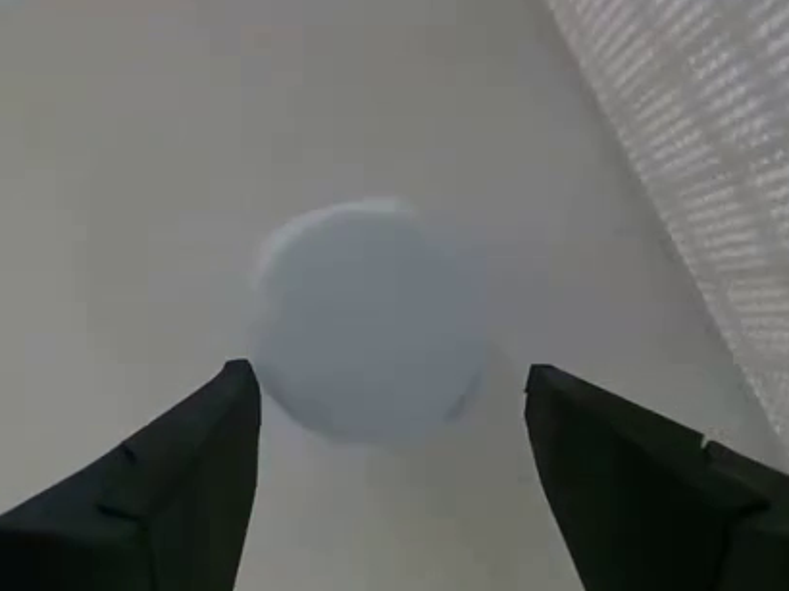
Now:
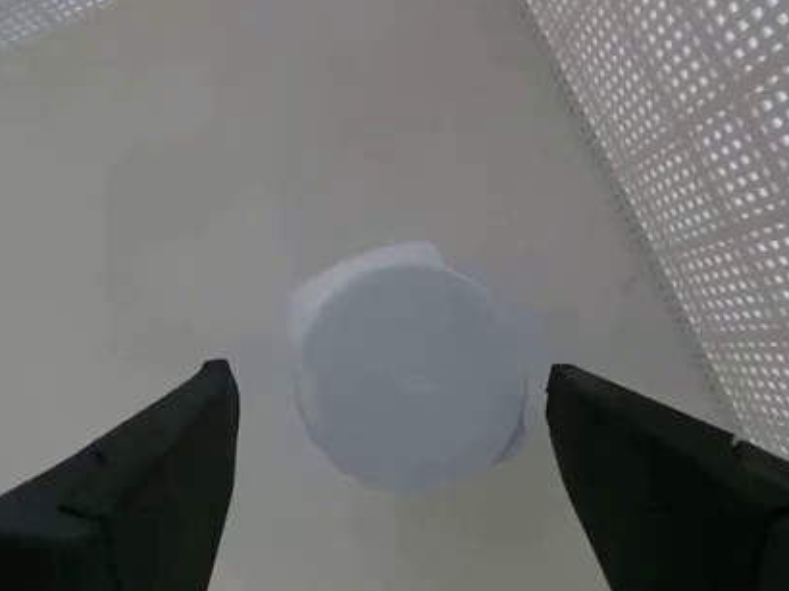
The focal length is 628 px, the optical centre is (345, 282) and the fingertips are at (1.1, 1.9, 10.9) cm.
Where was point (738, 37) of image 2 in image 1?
out of view
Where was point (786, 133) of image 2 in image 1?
[783, 57]
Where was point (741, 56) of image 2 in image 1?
out of view
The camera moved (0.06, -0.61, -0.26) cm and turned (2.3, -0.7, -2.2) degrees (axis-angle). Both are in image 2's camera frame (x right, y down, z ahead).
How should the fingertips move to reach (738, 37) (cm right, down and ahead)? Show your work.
In image 1: out of view, so can't triangulate
Depth by eye: about 12.5 cm
Right of the camera = (x - centre x) * depth / focal length = (738 - 345) * 12.5 / 628 = 7.8 cm
Down from the camera = (y - centre y) * depth / focal length = (37 - 282) * 12.5 / 628 = -4.9 cm
From the fingertips = (right, down, depth) - fingertips = (7.8, -4.9, 12.5) - (1.1, 1.9, 10.9) = (6.7, -6.8, 1.6) cm
Would the fingertips close on that exact spot? no
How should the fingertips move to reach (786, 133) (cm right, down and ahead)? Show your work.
In image 1: (783, 57)
Lens distortion: small
Corrected for the turn = (783, 57) rotated by (-2.3, 0.7, 2.2) degrees = (797, 100)
Parallax in y = 100 - 133 = -33 px
Pixels from centre = 100 - 282 = -182 px
Depth = (focal length * move down - pixels from centre * move ahead) / parallax = (628 * (-0.61) - (-182) * (-0.26)) / (-33) = (-383.08 - 47.32) / (-33) = -430.4 / (-33) = 13.0 cm
Right of the camera = (x - centre x) * depth / focal length = (786 - 345) * 13.0 / 628 = 9.1 cm
Down from the camera = (y - centre y) * depth / focal length = (133 - 282) * 13.0 / 628 = -3.1 cm
From the fingertips = (right, down, depth) - fingertips = (9.1, -3.1, 13.0) - (1.1, 1.9, 10.9) = (8.0, -5.0, 2.1) cm
Would the fingertips close on that exact spot? no
